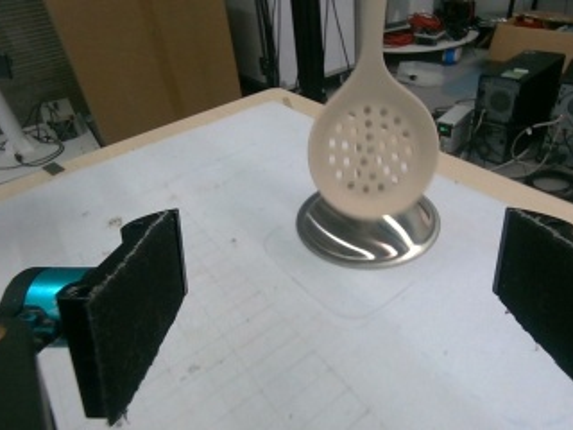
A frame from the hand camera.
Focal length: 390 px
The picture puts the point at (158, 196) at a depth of 49.7 centimeters.
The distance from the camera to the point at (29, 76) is 228.9 centimeters.
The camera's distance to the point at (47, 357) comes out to 31.9 centimeters.
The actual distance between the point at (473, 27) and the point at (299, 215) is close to 312.9 centimeters.
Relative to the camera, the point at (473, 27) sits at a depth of 285.1 centimeters.
